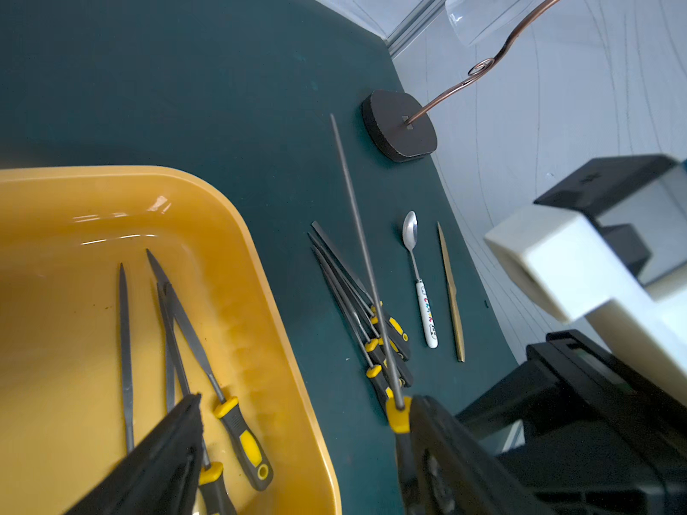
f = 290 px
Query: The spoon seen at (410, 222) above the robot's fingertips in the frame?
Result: Yes.
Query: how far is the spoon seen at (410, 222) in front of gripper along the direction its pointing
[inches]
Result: 12.9 in forward.
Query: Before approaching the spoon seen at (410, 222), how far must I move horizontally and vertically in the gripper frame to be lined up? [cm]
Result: Go 14.4 cm right and 6.7 cm down.
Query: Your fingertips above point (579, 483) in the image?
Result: Yes.
